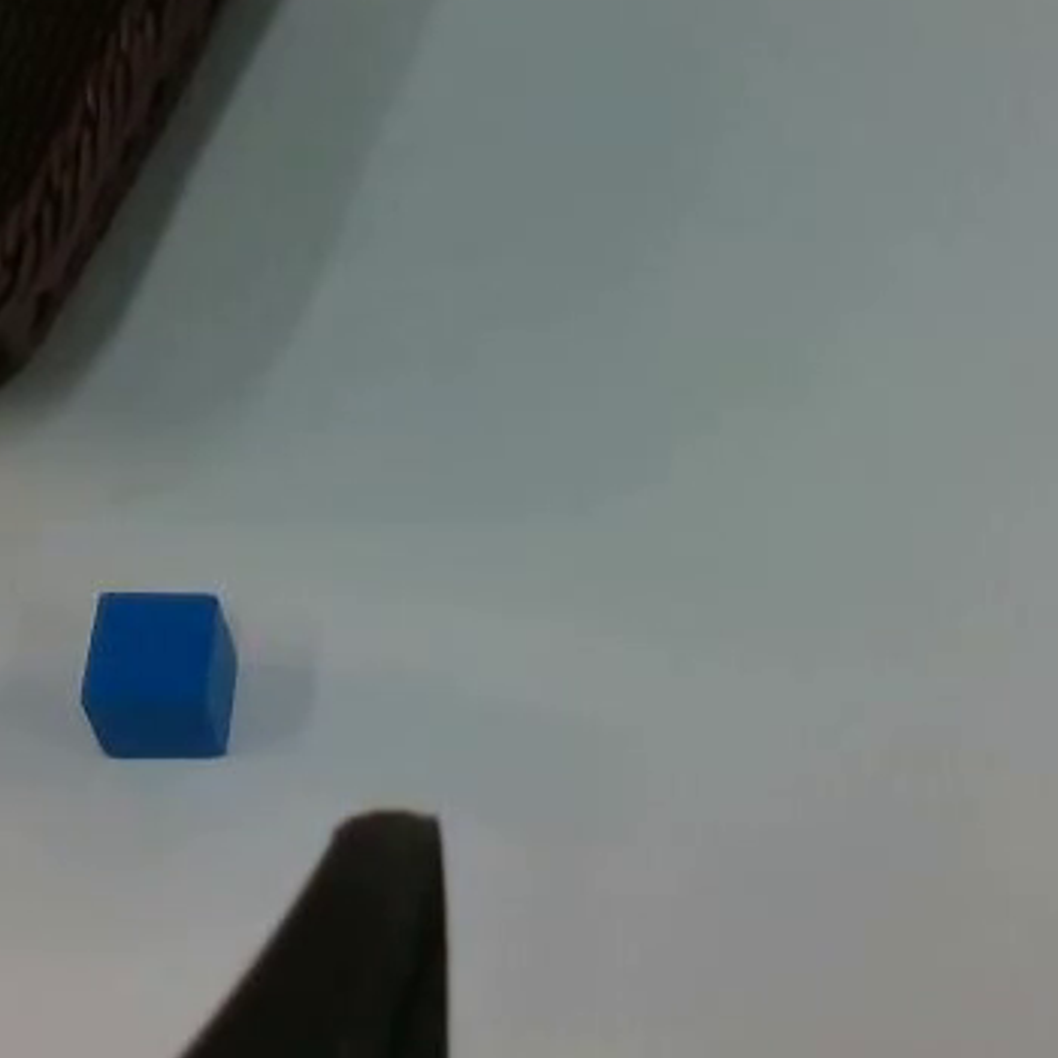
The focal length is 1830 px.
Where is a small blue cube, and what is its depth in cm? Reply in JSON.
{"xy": [158, 675], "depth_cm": 43.1}
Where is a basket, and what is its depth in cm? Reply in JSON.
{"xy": [137, 86], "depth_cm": 51.1}
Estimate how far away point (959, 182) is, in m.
0.570
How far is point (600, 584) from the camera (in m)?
0.481
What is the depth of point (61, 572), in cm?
48.9
